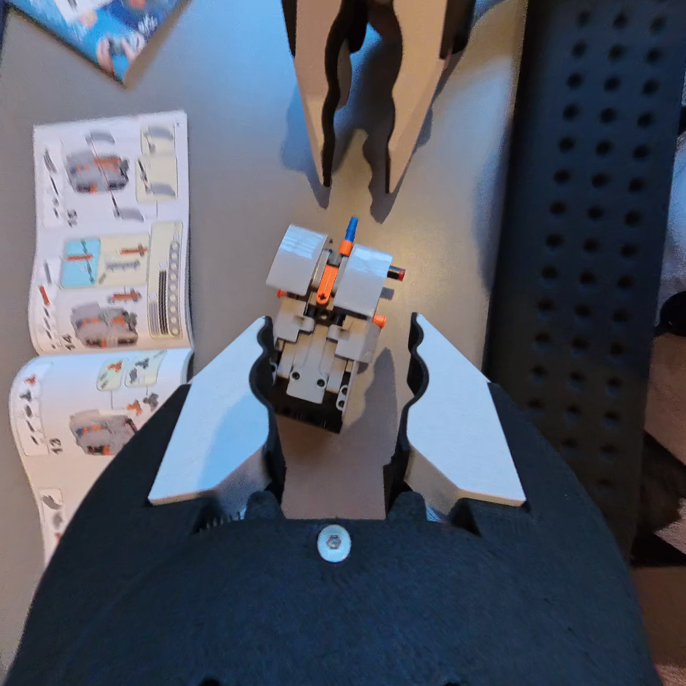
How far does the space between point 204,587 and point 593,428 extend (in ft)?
0.749

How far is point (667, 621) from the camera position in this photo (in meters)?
0.271

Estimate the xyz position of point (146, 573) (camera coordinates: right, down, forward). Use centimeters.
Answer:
(-3.2, 3.8, 4.7)

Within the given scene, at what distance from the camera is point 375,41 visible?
219 mm

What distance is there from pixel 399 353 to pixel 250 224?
0.150 m

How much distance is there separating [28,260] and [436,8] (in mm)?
323

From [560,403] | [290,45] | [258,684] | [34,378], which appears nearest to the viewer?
[258,684]

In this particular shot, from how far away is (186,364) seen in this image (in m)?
0.211

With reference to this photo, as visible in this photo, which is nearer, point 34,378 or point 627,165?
point 627,165

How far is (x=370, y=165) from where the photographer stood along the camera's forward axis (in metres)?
0.217

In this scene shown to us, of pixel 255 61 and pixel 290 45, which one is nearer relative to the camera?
pixel 290 45

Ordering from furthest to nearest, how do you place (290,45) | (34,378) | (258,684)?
(34,378)
(290,45)
(258,684)

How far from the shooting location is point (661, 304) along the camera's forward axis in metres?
0.204

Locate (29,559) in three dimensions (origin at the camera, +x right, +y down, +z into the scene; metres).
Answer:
(-0.245, 0.169, 0.225)

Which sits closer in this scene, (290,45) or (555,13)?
(290,45)

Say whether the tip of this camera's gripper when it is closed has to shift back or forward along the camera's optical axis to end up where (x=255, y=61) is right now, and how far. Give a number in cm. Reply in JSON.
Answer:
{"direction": "forward", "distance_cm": 7.1}

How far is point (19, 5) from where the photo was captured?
22.8cm

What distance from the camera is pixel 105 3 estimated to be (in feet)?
0.743

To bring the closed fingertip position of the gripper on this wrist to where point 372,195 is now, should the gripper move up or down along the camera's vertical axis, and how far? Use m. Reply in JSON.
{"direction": "up", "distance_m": 0.096}

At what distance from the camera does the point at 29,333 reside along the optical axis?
9.01 inches

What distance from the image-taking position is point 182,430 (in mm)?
76

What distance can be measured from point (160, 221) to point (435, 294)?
0.712 feet

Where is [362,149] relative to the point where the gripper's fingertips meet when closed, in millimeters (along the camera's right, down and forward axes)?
(16, -132, 65)

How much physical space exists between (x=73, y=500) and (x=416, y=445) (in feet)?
0.922

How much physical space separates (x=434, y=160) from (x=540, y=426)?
0.658 ft

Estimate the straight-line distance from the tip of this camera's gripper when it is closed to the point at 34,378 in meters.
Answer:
0.233

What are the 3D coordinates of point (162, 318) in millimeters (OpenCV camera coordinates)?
(-134, -18, 213)
